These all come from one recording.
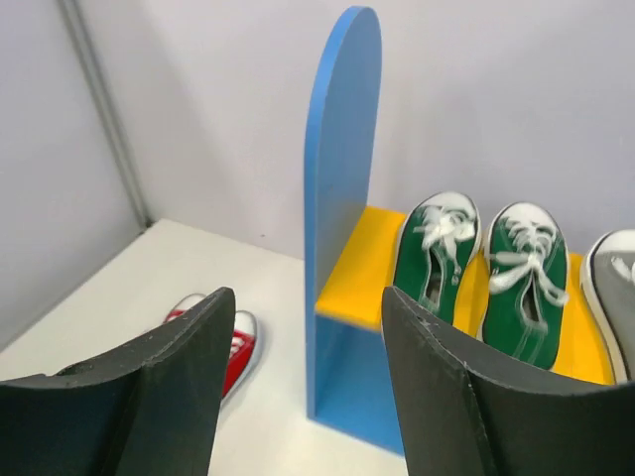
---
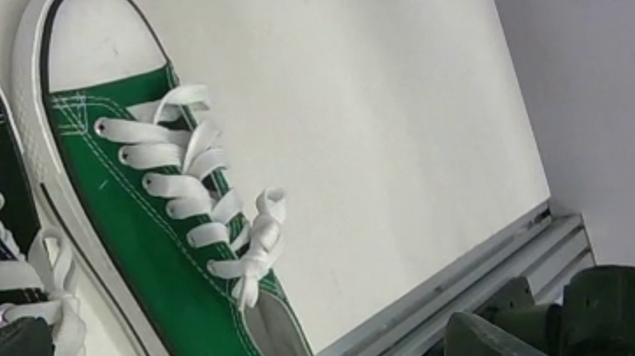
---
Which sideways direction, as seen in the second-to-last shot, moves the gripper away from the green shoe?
left

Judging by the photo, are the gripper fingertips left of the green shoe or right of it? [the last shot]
right

